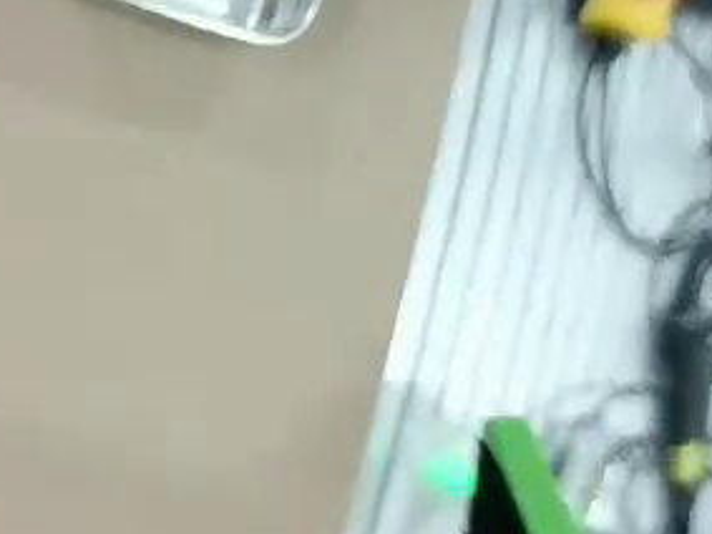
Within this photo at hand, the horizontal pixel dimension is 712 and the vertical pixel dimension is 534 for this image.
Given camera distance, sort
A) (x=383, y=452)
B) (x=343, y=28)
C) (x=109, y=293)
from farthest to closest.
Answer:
(x=383, y=452) > (x=343, y=28) > (x=109, y=293)

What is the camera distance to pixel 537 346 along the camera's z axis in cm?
77.1

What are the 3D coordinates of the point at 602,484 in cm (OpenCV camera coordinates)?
(22.4, 19.5, 78.9)

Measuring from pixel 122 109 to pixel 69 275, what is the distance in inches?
3.48

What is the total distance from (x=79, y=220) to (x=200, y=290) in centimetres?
7.5

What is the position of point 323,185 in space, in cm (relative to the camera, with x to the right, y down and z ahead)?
(-1.8, -4.5, 50.1)

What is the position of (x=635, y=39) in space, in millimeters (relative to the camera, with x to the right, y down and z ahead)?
(247, -191, 754)

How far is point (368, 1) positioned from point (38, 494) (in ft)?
1.067

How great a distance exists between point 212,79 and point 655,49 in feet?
1.666

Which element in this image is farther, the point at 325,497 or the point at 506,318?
the point at 506,318

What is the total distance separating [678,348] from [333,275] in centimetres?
43.4

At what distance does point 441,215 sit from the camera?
2.342 ft

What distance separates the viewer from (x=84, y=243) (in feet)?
1.452

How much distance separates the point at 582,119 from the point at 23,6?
509 millimetres

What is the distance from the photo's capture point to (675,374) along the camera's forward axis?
0.813 meters

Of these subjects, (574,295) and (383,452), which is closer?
(383,452)

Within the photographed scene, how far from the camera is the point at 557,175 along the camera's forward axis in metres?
0.766

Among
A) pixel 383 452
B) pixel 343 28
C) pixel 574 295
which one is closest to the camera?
pixel 343 28

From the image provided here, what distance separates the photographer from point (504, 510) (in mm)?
126

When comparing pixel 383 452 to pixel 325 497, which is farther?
pixel 383 452

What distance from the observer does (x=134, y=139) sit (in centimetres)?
45.0

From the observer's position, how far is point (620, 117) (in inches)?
31.32

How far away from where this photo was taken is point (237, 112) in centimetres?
47.4
